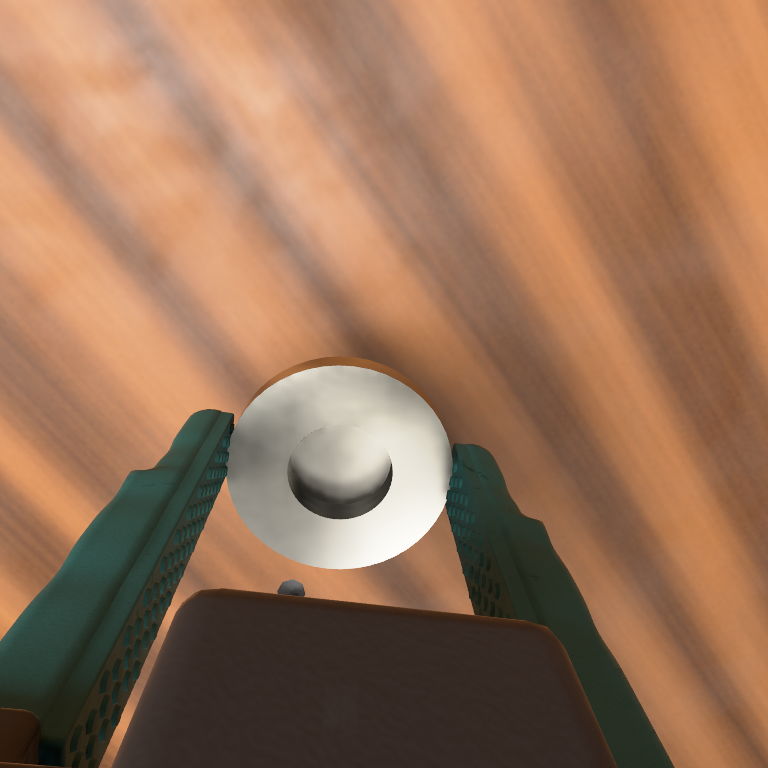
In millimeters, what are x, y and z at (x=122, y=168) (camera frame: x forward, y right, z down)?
(193, -84, -69)

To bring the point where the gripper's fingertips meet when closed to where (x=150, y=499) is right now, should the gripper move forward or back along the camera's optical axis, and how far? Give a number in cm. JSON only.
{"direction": "back", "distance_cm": 5.3}

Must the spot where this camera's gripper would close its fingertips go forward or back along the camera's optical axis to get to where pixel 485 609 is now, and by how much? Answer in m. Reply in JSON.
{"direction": "back", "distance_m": 0.050}

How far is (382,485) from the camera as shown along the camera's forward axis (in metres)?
0.170

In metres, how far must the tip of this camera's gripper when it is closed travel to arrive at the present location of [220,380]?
0.072

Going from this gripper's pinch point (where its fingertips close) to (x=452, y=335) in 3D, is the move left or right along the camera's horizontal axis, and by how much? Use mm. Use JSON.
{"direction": "right", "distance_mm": 36}

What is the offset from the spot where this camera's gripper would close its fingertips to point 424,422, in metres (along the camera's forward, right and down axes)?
(-0.011, 0.022, -0.010)

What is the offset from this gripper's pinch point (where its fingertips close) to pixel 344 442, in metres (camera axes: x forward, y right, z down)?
(-0.001, 0.001, -0.004)

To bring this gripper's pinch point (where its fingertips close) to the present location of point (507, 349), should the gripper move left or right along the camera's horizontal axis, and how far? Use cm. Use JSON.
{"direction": "right", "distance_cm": 5.6}

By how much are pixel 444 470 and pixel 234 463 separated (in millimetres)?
55

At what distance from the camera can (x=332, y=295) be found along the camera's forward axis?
0.209 m

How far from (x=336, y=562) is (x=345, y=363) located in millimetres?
58

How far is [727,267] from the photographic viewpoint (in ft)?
0.696

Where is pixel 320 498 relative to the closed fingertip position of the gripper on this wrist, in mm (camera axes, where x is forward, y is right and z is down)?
(4, -6, 13)

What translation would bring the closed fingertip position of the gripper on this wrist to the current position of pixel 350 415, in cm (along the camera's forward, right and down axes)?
(-1.2, 0.3, -1.2)

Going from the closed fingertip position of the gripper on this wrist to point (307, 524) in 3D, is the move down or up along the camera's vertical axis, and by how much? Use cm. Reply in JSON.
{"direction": "down", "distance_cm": 1.9}

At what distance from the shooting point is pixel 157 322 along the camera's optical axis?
0.688 ft

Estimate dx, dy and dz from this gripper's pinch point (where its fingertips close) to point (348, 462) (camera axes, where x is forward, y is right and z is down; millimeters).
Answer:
(1, 2, 2)

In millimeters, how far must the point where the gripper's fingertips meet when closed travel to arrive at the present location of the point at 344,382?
25

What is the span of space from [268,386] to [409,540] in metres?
0.058
